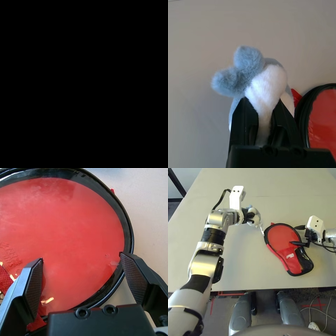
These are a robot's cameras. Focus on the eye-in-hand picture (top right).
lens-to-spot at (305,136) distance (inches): 7
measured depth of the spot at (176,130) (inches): 7
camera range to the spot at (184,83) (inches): 8
